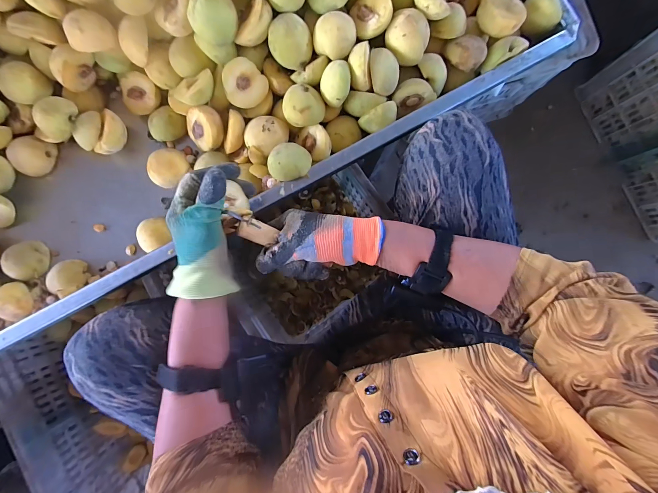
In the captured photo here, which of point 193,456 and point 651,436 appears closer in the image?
point 651,436

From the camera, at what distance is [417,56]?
1.367 ft

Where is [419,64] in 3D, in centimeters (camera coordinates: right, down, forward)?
(12.9, -26.2, 43.0)

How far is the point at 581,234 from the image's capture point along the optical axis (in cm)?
90.7

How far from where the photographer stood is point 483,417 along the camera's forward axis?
0.22 meters

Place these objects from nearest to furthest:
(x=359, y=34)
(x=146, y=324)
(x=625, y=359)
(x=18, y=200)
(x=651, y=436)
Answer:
(x=651, y=436), (x=625, y=359), (x=146, y=324), (x=359, y=34), (x=18, y=200)

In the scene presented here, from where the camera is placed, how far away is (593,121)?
0.92 meters

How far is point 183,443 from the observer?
29.9cm

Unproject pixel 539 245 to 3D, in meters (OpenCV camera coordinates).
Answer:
(0.659, -0.003, 0.945)

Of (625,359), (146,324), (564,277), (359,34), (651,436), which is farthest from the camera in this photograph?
(359,34)

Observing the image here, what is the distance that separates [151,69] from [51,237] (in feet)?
1.00

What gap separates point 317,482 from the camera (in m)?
0.24

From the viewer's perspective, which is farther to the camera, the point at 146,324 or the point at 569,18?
the point at 569,18

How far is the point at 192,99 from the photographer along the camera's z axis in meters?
0.41

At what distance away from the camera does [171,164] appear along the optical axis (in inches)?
17.38

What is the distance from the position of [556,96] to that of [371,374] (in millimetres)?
1035

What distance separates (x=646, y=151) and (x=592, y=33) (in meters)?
0.41

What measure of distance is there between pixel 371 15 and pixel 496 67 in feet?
0.66

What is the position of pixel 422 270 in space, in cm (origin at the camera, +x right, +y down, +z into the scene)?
(10.0, 2.6, 32.5)

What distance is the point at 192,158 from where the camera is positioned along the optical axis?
18.15 inches

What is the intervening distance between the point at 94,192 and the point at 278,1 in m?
0.39

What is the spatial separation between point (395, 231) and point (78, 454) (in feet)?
2.69

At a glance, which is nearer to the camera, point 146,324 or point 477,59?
point 146,324
